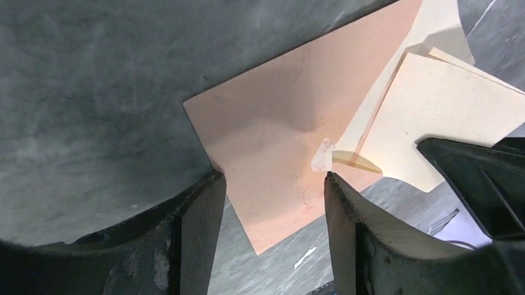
How far is the fingertip position from the paper at pixel (265,118) in centimetres? No need to be exact. Spell it out.
Three centimetres
